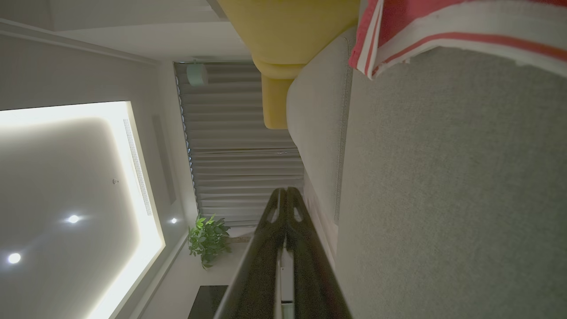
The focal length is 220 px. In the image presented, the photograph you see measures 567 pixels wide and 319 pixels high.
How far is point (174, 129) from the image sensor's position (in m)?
3.610

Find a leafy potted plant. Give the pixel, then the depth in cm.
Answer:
(208, 239), 337.5 cm

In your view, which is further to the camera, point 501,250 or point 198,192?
point 198,192

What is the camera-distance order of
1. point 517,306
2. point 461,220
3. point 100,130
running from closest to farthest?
point 517,306 → point 461,220 → point 100,130

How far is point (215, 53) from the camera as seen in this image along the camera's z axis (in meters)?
2.756

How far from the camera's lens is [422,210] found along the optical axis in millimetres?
177

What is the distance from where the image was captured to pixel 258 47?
0.972m

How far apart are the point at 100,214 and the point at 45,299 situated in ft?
3.088

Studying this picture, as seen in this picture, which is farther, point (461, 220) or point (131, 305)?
point (131, 305)

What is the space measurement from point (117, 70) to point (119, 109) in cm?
45.2

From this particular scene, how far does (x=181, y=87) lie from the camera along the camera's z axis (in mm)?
3438

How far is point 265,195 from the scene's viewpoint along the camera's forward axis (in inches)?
161.10

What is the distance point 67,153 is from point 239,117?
7.264ft

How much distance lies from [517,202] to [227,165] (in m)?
3.956

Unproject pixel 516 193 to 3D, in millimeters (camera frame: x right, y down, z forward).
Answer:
(121, 8, 108)

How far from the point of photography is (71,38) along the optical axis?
1713 millimetres

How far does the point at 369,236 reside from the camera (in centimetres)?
27.3

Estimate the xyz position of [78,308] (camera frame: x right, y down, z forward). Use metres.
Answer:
(-2.104, 1.344, 2.125)
